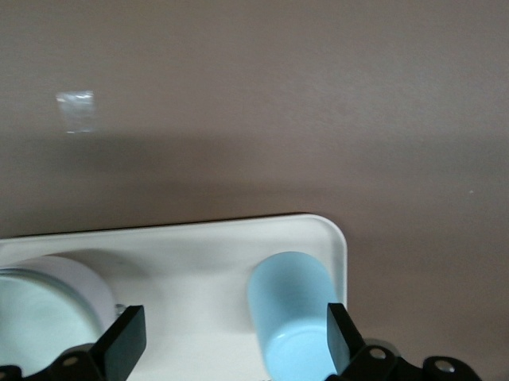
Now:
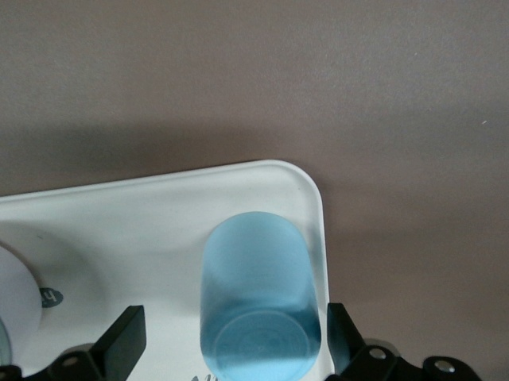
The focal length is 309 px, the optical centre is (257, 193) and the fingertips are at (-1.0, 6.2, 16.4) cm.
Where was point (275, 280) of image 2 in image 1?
[310, 307]
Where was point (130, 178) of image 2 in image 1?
[190, 223]
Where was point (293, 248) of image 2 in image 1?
[321, 281]
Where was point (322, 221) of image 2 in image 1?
[345, 261]
